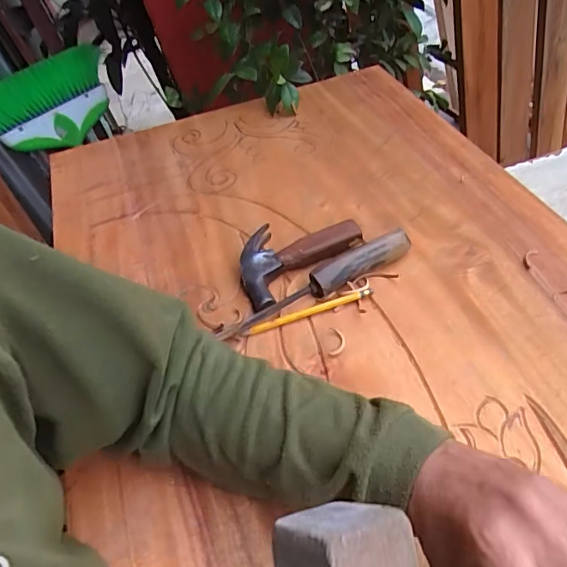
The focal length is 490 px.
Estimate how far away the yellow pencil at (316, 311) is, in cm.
52.6
